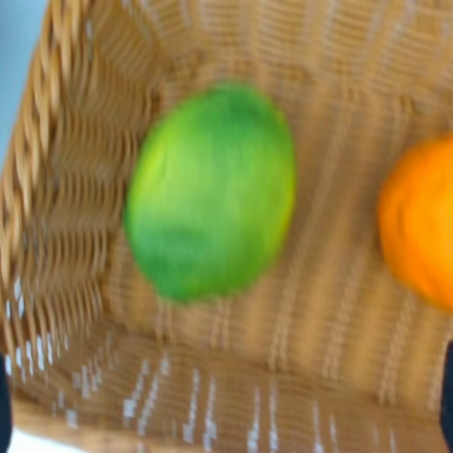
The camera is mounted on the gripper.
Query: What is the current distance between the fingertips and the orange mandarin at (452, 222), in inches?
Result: 4.4 in away.
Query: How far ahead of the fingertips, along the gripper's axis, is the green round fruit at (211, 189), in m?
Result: The green round fruit at (211, 189): 0.084 m.
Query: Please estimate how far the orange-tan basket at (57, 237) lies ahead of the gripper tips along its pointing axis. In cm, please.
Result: Around 9.3 cm to go.
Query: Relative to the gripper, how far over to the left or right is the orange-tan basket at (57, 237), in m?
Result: Just about 0.058 m to the left.
